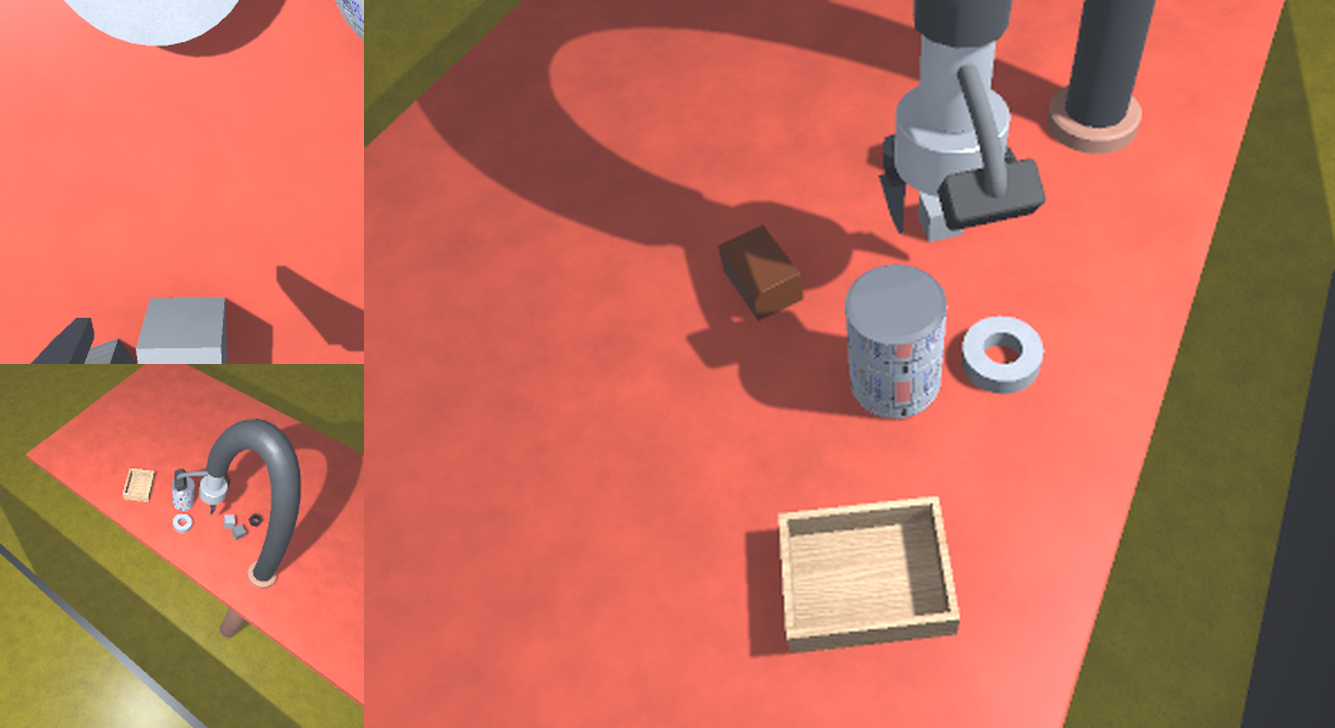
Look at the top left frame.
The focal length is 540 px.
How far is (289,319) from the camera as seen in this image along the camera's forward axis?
236 millimetres

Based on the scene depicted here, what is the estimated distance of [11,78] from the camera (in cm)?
20.6

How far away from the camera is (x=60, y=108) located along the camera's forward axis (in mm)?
208

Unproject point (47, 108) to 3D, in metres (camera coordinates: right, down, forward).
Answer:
(-0.048, -0.026, 0.209)

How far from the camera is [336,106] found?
19.4 centimetres

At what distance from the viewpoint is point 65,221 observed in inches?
8.97

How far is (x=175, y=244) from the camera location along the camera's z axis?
226mm

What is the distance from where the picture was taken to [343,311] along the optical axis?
0.758ft

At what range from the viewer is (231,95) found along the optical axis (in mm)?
198

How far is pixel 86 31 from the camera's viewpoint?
19.6 cm
